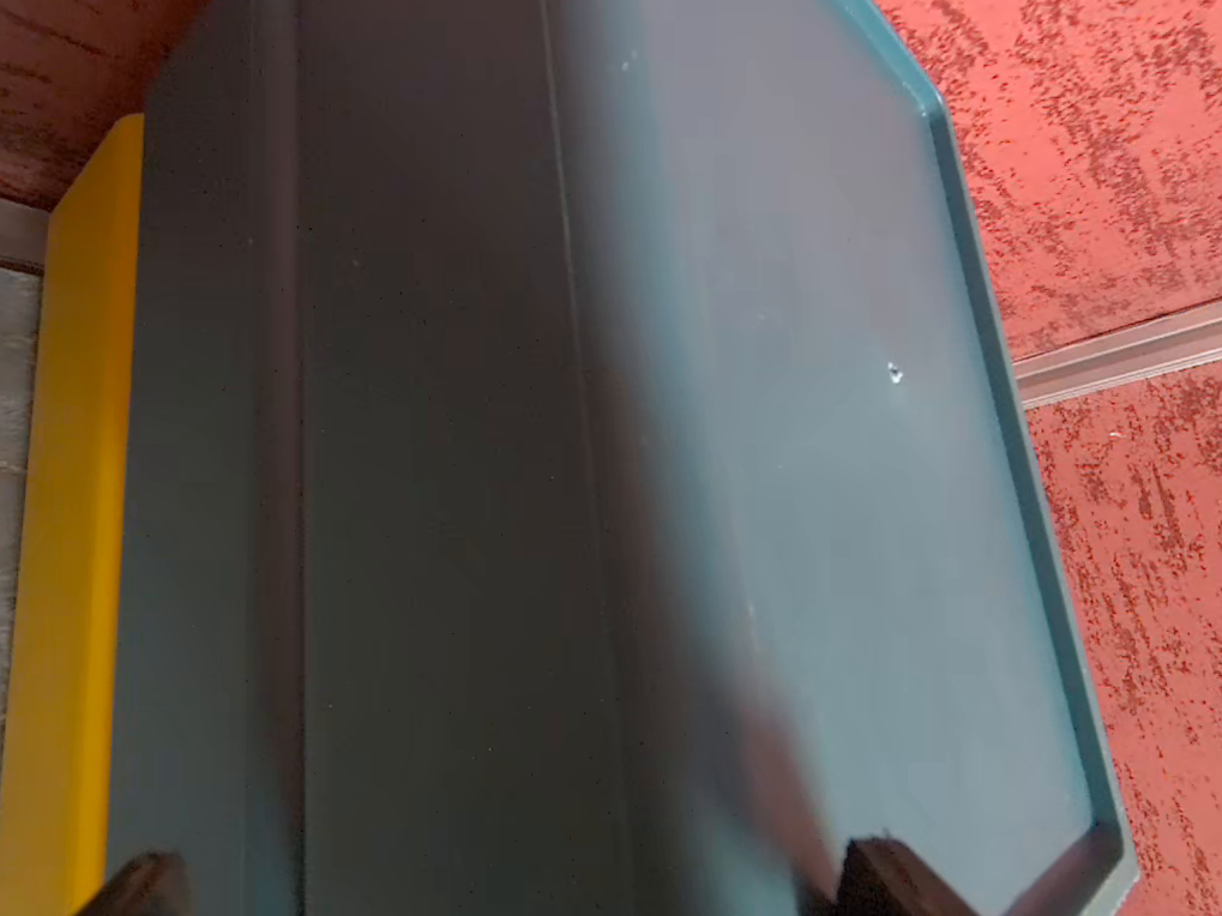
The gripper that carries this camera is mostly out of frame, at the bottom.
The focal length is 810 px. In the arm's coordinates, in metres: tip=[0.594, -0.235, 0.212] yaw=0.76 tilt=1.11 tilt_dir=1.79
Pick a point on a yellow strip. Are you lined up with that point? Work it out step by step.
Yellow strip: pixel (72, 520)
Where the gripper would land, going straight down: (515, 884)
Error right in the picture ~ -0.015 m
Error up in the picture ~ 0.070 m
Picture right, in the arm's axes = (cos(yaw), sin(yaw)) = (cos(0.76), sin(0.76)) = (0.725, 0.689)
Picture up, in the arm's axes = (-sin(yaw), cos(yaw)) = (-0.689, 0.725)
Move = error right * picture right + error up * picture up = -0.015 * (0.725, 0.689) + 0.070 * (-0.689, 0.725) = (-0.059, 0.040) m
Goal = tip + move = (0.594, -0.235) + (-0.059, 0.040) = (0.535, -0.195) m
Distance to move = sqrt((-0.059)**2 + 0.040**2) = 0.071 m
Lined up (within 0.02 m)? 0.071 >= 0.02, so no
